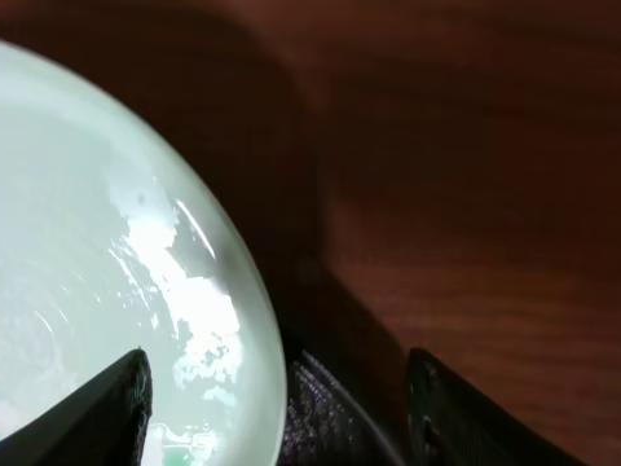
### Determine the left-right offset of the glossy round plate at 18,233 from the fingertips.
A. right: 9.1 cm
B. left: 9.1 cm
B

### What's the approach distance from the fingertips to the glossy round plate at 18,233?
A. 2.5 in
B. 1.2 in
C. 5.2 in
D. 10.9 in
A

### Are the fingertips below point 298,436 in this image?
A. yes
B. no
B

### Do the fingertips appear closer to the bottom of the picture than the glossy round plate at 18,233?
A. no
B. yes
B

